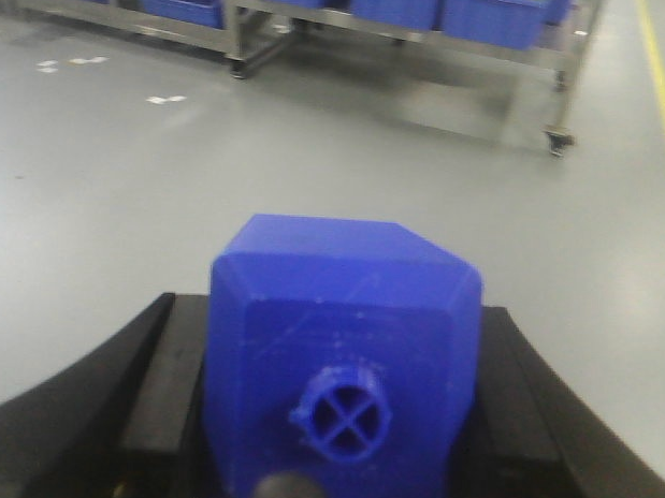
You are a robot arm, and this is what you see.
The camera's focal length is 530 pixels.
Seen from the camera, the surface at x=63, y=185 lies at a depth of 1.71 m.
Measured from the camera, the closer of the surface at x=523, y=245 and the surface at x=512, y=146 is the surface at x=523, y=245.
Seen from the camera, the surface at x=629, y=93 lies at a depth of 2.44 m.
